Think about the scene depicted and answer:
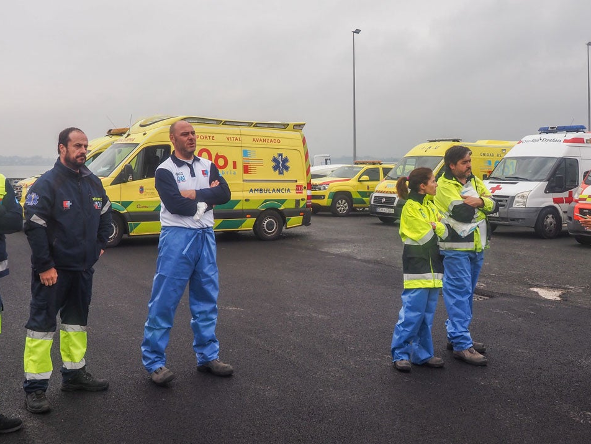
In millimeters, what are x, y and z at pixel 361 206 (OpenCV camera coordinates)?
(2117, -506, 21415)

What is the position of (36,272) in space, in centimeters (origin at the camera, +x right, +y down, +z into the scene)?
(-168, 33, 443)

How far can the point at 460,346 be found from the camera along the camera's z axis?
5.41 meters

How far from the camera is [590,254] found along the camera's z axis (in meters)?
12.2

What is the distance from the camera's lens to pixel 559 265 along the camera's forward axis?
10843 millimetres

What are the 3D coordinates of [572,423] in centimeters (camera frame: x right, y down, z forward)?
(170, 124, 409)

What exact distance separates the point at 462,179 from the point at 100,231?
2.92 m

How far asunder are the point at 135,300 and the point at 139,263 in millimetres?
3026

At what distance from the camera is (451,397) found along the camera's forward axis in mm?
4556

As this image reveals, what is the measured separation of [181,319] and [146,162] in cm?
653

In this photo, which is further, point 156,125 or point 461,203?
point 156,125

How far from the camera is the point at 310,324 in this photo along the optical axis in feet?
21.8

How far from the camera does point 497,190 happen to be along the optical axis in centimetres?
1534

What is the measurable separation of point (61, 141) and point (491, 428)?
10.9 ft

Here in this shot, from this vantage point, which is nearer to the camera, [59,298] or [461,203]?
[59,298]

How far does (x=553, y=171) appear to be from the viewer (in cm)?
1510

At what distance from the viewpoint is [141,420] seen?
414cm

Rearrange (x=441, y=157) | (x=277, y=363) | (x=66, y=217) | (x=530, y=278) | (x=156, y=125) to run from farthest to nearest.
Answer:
(x=441, y=157)
(x=156, y=125)
(x=530, y=278)
(x=277, y=363)
(x=66, y=217)

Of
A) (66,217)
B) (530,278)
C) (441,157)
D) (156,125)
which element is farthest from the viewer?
(441,157)

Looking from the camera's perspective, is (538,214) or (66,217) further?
(538,214)

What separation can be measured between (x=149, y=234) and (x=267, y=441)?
9.52 meters

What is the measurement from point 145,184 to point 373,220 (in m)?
8.62

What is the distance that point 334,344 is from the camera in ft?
19.3
